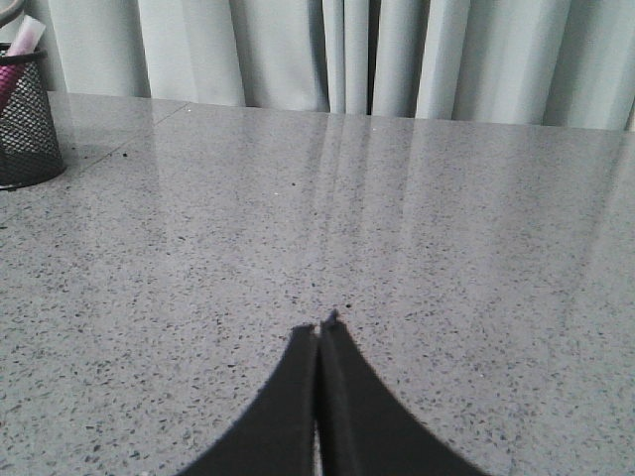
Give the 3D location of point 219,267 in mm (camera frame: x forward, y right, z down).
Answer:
(293, -61, 24)

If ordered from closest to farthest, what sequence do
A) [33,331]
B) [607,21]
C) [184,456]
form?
[184,456]
[33,331]
[607,21]

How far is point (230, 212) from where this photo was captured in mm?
361

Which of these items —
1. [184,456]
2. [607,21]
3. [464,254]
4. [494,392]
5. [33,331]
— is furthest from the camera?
[607,21]

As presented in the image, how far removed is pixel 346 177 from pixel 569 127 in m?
0.35

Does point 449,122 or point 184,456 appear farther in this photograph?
point 449,122

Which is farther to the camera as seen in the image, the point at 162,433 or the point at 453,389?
the point at 453,389

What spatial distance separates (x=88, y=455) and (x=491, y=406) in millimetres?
158

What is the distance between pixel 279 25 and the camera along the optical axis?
2.093 feet

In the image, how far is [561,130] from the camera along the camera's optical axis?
603mm

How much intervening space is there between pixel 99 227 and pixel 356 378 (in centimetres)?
29.1

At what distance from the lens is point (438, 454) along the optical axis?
0.06 metres

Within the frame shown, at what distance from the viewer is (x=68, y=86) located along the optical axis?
2.202ft

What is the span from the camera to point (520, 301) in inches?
10.72

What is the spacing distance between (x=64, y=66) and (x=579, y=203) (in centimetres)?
64.2

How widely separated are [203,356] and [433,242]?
0.577 ft

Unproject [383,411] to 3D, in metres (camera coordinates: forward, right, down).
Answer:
(0.076, 0.010, 0.029)

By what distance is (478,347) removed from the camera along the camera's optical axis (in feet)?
0.78

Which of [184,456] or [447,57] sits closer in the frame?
[184,456]

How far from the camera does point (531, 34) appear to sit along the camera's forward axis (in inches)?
22.91

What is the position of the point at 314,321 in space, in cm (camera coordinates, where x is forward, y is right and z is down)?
(25.0, -0.4, 4.8)

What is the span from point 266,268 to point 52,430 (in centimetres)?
13.8

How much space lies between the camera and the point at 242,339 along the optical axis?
235 millimetres
